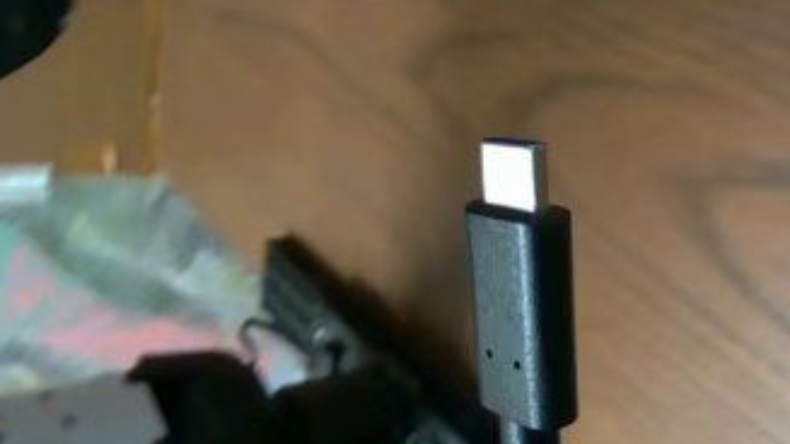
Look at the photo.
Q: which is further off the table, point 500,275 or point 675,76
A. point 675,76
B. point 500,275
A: B.
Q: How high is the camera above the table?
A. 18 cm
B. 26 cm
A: B.
